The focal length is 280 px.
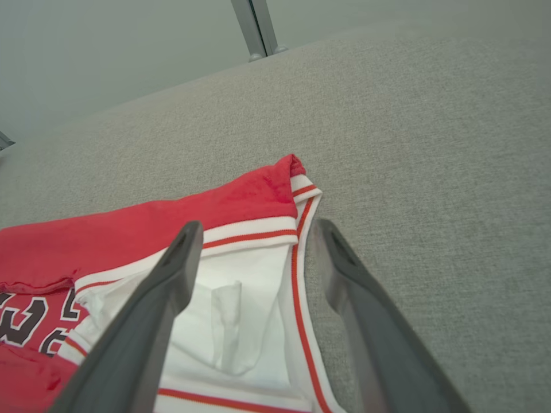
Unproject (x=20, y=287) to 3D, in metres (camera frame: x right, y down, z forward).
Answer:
(-0.221, 0.071, 0.221)

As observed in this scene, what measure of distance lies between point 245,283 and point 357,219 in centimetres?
8.2

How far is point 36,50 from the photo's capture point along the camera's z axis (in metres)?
0.70

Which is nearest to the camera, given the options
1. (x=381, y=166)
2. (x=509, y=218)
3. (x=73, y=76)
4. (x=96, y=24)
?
(x=509, y=218)

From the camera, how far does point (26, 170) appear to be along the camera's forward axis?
0.38m

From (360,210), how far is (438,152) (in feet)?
0.23

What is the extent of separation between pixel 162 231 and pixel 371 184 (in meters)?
0.16

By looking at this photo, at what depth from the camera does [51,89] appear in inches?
31.19

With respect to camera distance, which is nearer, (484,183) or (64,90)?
(484,183)

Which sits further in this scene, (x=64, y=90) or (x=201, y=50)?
(x=64, y=90)

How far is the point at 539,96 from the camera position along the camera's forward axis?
211mm

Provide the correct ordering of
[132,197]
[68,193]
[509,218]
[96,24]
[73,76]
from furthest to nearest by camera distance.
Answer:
[73,76] → [96,24] → [68,193] → [132,197] → [509,218]

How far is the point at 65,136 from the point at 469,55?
1.749 ft

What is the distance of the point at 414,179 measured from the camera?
0.19 metres

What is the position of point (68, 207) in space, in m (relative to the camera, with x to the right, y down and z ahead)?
(-0.224, 0.001, 0.285)

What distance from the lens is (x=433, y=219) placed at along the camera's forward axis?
0.574ft

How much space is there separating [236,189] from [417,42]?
9.76 inches

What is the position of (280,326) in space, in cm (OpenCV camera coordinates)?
(0.3, 6.4, 15.3)

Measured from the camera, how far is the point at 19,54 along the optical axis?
708mm

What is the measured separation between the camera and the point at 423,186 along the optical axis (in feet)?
0.62

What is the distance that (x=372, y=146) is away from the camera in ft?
0.72

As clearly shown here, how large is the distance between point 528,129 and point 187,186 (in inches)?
9.87

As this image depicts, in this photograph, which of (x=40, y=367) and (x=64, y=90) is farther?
(x=64, y=90)
